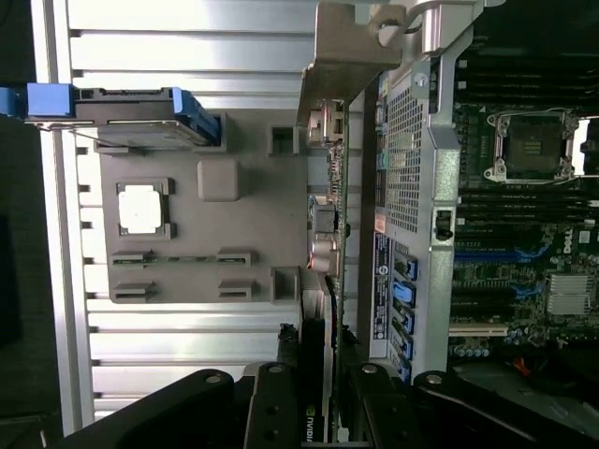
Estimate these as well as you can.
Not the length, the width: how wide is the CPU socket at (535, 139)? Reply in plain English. To fit around the CPU socket at (535, 139), the fingers should spread 3.2in.
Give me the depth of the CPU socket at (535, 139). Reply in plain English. From the lens, the CPU socket at (535, 139) is about 15.1in away.
